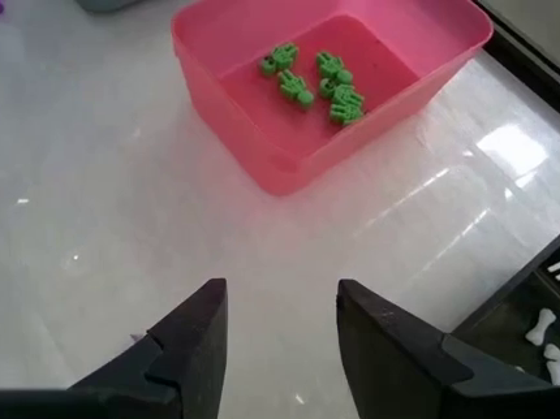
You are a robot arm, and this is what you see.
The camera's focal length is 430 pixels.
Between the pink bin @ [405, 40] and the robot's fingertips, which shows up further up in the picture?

the pink bin @ [405, 40]

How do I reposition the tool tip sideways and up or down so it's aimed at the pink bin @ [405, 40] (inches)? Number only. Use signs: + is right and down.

+4.4, -3.1

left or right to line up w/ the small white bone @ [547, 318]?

right

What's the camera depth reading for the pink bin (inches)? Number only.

13.1

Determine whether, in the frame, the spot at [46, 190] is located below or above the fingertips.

above

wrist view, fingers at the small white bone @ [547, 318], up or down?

down

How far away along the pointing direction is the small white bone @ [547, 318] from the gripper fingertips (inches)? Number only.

5.3

